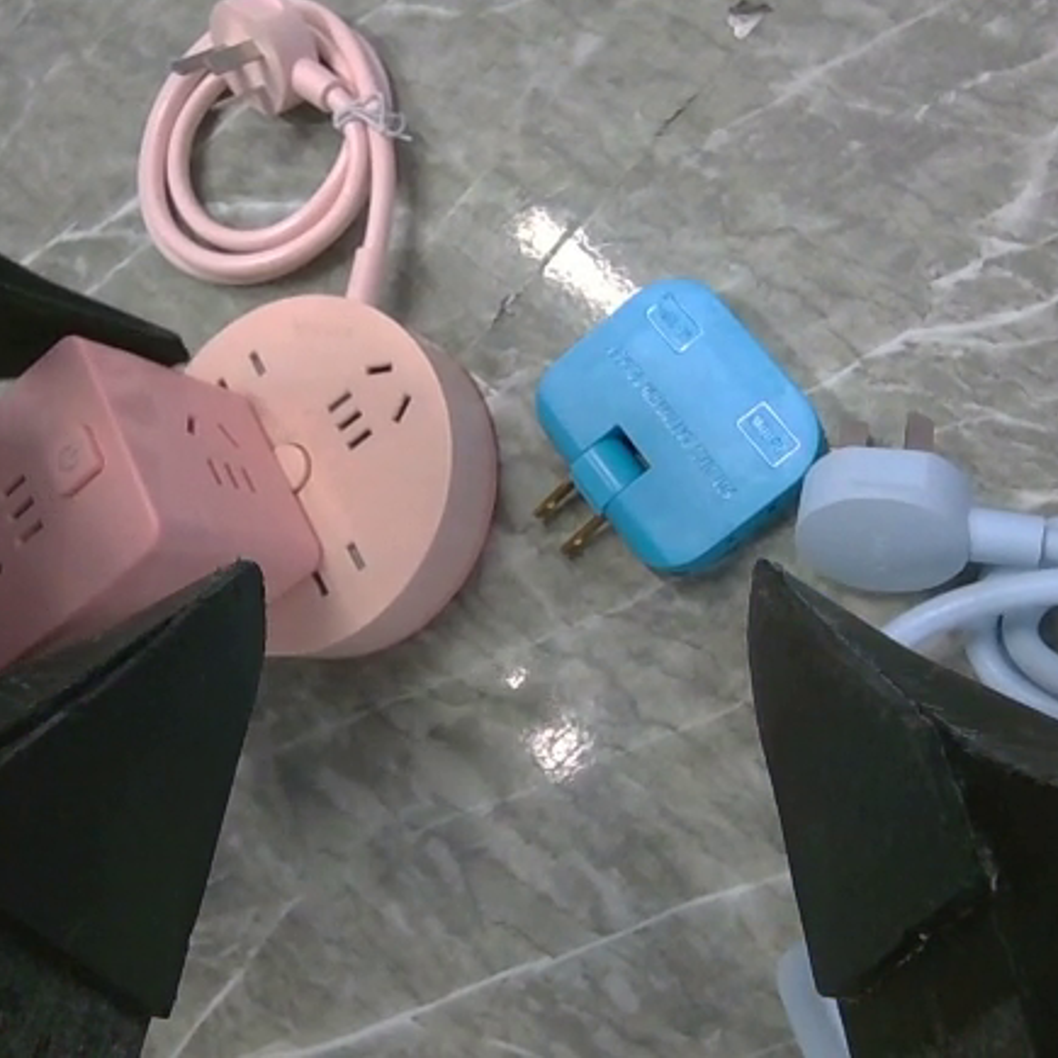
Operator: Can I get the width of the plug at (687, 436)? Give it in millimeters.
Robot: 57
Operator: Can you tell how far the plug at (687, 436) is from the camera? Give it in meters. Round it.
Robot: 0.24
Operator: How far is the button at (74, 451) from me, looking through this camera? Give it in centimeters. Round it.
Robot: 21
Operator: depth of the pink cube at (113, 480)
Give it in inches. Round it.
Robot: 8
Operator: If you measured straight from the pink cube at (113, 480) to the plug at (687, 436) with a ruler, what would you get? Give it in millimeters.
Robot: 132
